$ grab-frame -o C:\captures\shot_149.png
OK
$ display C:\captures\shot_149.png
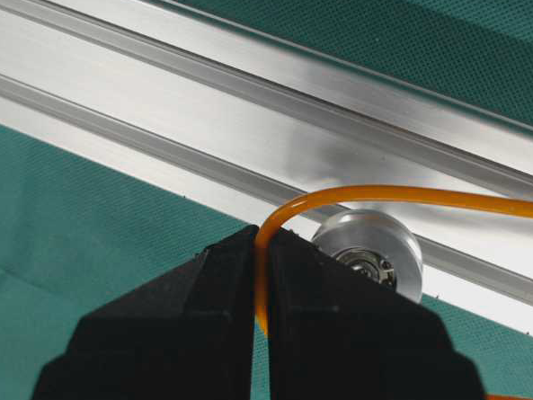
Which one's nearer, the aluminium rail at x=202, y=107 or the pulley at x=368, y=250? pulley
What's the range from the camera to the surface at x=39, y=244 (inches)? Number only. 9.9
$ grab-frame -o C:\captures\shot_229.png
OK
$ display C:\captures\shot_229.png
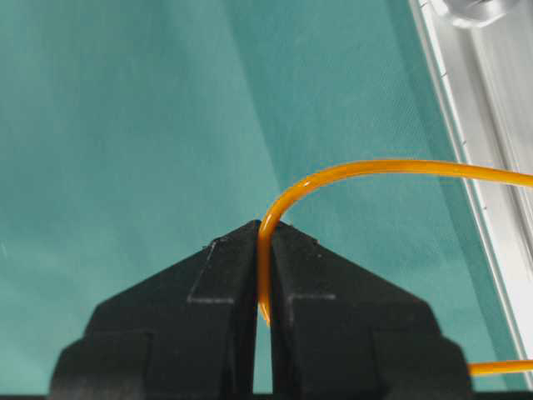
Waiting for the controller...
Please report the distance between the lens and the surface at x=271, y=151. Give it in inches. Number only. 10.8
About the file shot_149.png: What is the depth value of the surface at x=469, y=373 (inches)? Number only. 2.8
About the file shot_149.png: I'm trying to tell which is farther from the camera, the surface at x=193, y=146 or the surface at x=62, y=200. surface at x=62, y=200
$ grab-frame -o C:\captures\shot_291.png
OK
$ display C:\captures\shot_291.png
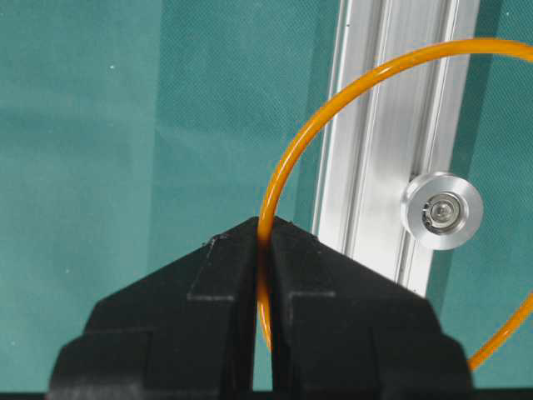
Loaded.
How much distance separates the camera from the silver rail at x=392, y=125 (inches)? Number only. 10.0
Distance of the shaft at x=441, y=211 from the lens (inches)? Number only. 9.1
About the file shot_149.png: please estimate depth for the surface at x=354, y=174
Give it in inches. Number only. 6.9
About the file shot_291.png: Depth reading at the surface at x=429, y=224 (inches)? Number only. 9.2
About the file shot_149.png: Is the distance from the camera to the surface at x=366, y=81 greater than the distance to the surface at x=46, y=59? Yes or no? No
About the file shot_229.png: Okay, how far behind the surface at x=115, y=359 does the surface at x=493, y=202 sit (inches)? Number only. 6.5
